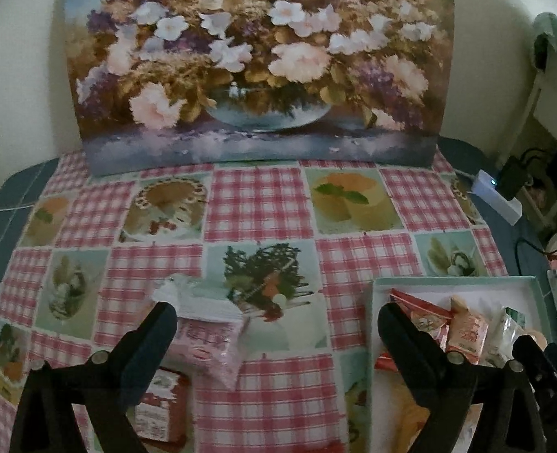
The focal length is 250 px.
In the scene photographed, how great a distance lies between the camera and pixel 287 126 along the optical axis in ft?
1.06

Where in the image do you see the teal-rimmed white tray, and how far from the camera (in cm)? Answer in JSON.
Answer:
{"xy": [456, 283], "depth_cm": 21.7}

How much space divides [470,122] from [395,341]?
57.7 cm

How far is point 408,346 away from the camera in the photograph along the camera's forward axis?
76 millimetres

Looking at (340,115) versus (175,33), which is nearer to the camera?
(175,33)

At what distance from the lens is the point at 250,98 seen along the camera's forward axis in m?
0.30

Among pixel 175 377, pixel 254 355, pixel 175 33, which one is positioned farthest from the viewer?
pixel 175 33

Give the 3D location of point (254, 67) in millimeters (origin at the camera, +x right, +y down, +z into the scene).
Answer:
(-30, -202, 270)

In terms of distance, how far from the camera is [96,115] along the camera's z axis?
27.6 cm

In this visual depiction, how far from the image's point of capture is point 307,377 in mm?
185

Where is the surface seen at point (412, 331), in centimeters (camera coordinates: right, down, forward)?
(5.2, 4.0, 8.1)

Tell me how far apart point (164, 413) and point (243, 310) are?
122 mm

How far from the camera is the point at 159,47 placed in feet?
0.77

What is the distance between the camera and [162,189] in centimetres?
31.6

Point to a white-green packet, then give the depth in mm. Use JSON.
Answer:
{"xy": [199, 301], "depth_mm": 169}

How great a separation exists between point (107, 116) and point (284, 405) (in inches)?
16.67

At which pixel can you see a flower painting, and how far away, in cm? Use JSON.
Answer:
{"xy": [256, 57], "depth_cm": 26.1}

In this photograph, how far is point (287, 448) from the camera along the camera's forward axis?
145mm

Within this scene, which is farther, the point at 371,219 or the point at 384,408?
the point at 371,219

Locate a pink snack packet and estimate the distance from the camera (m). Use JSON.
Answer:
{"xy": [212, 342], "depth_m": 0.173}

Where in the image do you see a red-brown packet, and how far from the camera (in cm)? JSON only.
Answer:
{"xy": [161, 412], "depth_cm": 14.0}

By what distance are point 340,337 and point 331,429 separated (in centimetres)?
8.7
